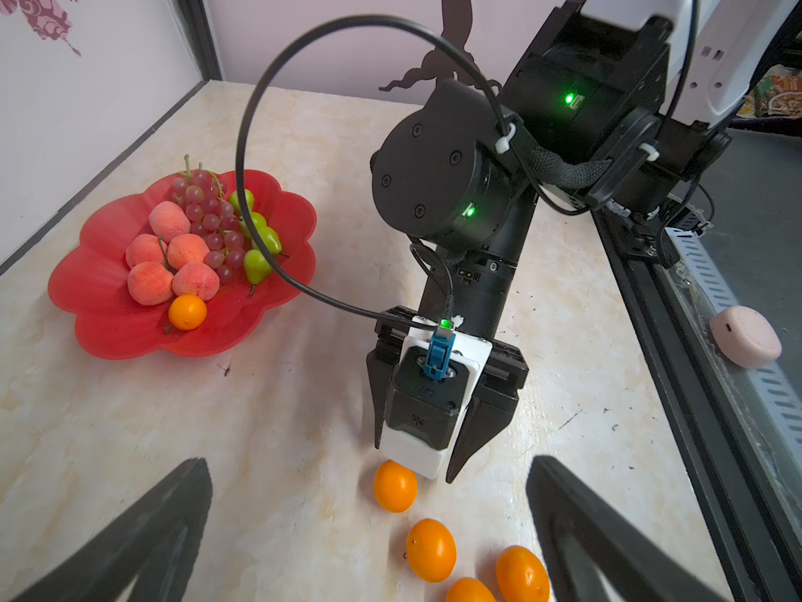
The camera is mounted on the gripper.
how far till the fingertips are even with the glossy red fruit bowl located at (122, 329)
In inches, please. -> about 8.0 inches
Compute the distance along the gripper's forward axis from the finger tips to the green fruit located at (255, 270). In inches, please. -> about 10.7 inches
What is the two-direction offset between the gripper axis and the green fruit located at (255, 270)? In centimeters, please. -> left 11.5 centimeters; down 6.2 centimeters
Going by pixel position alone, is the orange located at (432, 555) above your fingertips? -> no
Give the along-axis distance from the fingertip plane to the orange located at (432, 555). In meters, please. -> about 0.061 meters
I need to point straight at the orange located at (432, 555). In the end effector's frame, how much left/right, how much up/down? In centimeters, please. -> right 4.5 centimeters; down 15.9 centimeters
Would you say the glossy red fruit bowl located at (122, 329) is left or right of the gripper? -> left
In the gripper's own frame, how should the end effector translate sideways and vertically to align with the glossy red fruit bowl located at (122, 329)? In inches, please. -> left 8.8 inches; down 3.4 inches
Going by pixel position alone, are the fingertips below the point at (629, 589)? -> no
